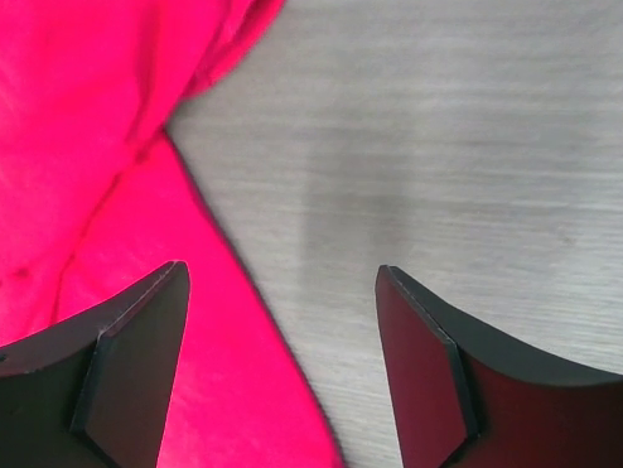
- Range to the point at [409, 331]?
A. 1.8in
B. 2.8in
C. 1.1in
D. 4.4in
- D. 4.4in
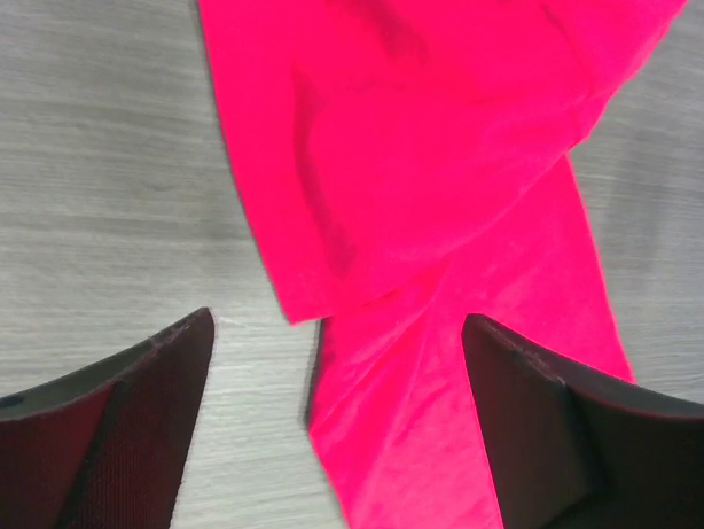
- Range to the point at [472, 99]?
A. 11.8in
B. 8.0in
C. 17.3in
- B. 8.0in
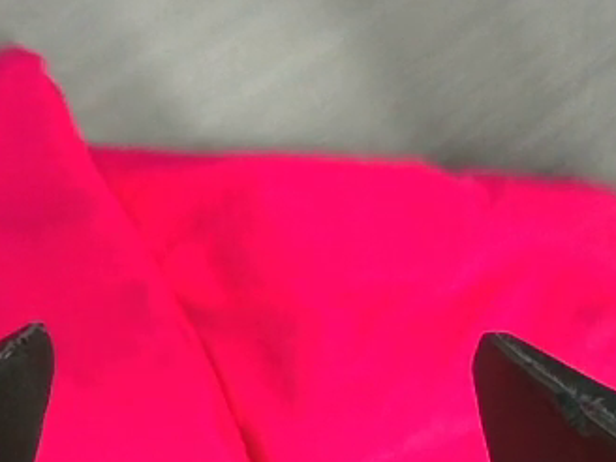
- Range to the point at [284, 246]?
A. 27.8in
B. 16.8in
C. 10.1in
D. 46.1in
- C. 10.1in
